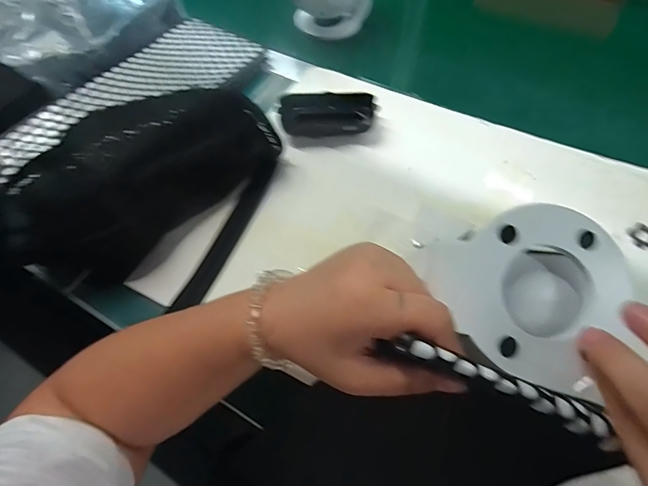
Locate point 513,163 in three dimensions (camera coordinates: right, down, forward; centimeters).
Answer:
(20.3, -8.6, 39.0)

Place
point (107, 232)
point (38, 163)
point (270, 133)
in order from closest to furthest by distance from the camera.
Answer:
point (38, 163), point (107, 232), point (270, 133)

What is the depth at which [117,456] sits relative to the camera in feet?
0.797

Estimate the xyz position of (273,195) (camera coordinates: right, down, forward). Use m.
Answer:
(-0.052, -0.049, 0.378)

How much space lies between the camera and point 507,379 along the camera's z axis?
0.170 metres

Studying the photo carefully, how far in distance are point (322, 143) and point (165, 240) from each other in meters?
0.192

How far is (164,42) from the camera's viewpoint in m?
0.475

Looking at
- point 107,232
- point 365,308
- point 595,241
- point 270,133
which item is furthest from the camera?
point 270,133

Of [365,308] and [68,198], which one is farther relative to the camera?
[68,198]

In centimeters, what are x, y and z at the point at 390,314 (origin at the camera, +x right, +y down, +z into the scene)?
(3.0, 3.3, 16.8)

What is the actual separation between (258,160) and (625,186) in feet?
1.232

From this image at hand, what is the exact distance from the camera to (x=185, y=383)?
0.231 meters

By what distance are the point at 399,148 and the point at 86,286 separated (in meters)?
0.337

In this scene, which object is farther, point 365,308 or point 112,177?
point 112,177

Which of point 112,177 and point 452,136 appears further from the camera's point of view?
point 452,136

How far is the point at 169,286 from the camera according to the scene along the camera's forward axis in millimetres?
332

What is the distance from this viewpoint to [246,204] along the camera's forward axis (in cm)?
37.3

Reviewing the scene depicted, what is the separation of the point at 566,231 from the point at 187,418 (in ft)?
0.895

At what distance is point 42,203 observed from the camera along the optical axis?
0.319 m

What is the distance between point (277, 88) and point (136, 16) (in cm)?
20.1

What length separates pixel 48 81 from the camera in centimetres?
42.0

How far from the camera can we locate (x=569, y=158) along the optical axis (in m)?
0.388

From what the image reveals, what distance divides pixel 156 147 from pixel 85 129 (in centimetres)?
5.6
